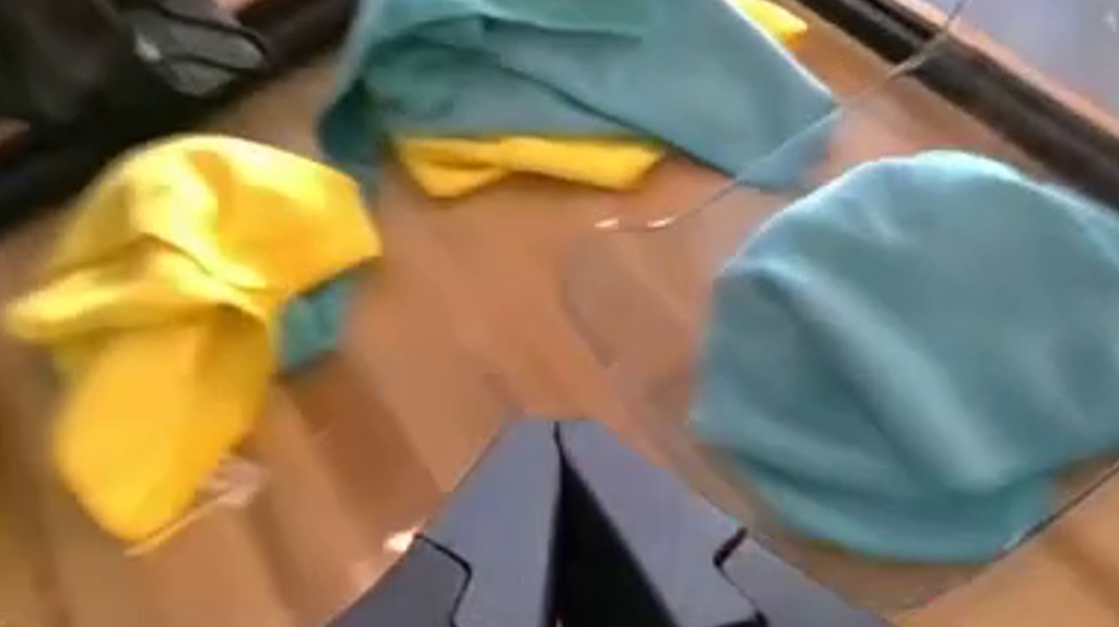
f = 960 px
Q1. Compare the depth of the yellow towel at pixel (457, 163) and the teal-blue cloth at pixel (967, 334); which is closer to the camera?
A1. teal-blue cloth

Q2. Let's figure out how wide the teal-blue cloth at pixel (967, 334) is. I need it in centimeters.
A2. 17.0

